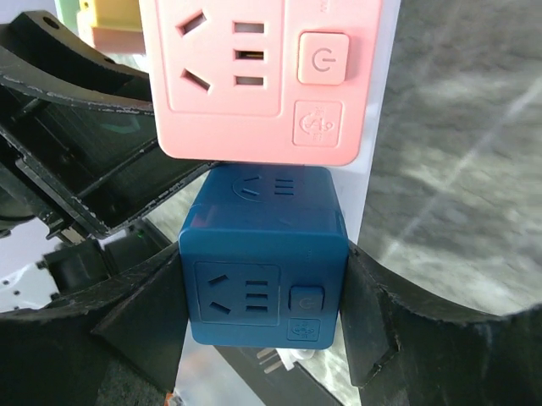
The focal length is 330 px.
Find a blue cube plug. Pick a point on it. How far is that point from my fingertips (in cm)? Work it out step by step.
Where the fingertips would meet: at (265, 242), depth ≈ 14.9 cm
Blue cube plug: at (264, 240), depth ≈ 11.2 cm
Ahead = object depth - fingertip depth = 11.2 - 14.9 = -3.7 cm
Right of the fingertips ≈ 0.1 cm
Down from the fingertips ≈ -0.5 cm
Distance = sqrt(ahead^2 + right^2 + down^2) = sqrt((-3.7)^2 + 0.1^2 + (-0.5)^2) = 3.7 cm
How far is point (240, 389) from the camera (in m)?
0.45
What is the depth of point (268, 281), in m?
0.12
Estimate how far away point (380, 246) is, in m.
0.20
